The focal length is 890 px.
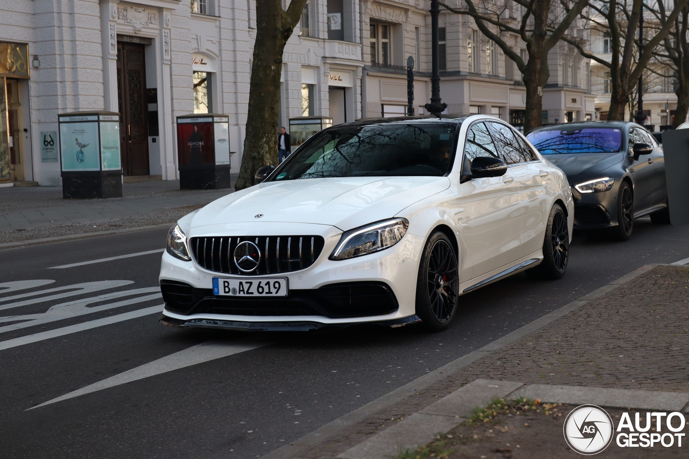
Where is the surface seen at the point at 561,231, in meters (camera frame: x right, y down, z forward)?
(1.99, 0.02, 8.21)

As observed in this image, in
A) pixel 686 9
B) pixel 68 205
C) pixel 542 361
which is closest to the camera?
pixel 542 361

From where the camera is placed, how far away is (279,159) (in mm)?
31297

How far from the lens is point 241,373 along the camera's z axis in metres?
5.07

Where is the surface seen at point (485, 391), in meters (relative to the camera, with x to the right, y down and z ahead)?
(0.63, 0.72, 3.99)

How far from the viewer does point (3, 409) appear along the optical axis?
453 centimetres

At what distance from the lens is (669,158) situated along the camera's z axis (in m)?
5.47

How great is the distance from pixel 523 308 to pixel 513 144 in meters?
1.72

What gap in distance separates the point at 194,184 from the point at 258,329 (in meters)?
18.8

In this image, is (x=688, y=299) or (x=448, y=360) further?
(x=688, y=299)

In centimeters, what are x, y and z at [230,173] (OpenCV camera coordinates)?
(-358, -174, 2802)

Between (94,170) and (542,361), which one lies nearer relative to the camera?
(542,361)

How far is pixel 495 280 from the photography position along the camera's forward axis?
6887mm

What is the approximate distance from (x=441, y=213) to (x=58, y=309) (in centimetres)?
333

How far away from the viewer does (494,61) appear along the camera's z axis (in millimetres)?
54719

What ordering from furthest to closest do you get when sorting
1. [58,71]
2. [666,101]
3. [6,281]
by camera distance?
[666,101]
[58,71]
[6,281]

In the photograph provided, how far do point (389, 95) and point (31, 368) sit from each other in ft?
134

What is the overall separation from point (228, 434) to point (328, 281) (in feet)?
4.97

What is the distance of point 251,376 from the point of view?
197 inches

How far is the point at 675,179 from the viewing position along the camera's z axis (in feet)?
18.1

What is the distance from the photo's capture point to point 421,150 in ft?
22.1

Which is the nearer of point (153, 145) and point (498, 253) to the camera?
point (498, 253)

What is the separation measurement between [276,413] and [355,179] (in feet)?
8.09
